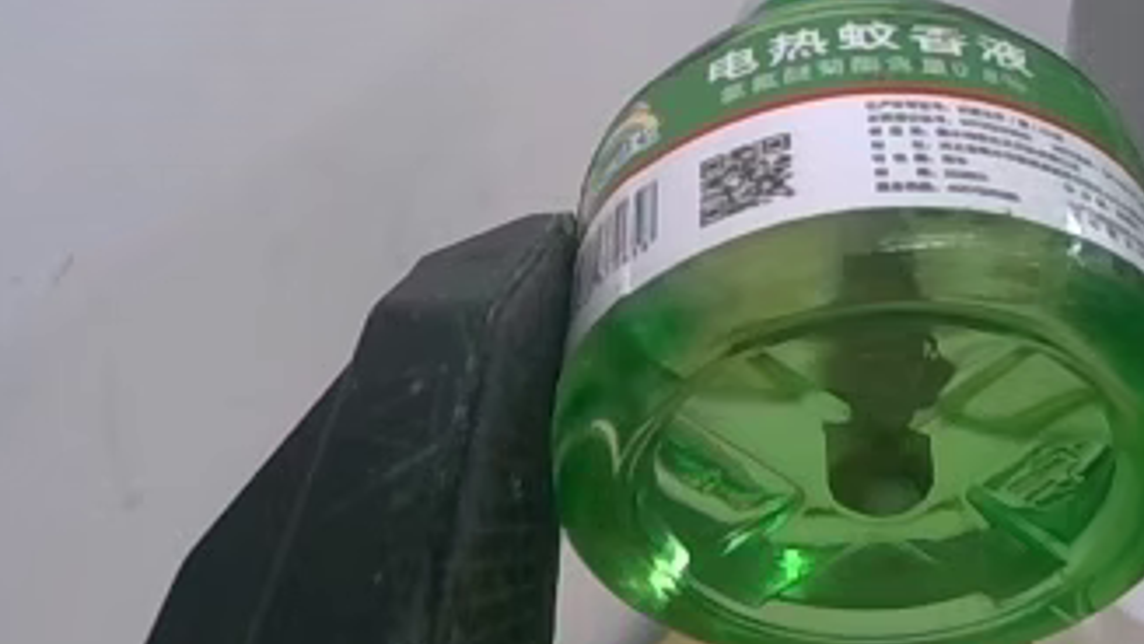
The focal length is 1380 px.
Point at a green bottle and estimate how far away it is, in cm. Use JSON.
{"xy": [886, 400], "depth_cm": 8.4}
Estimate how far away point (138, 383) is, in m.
0.249
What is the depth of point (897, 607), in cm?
9.5
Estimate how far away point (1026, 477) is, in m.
0.089
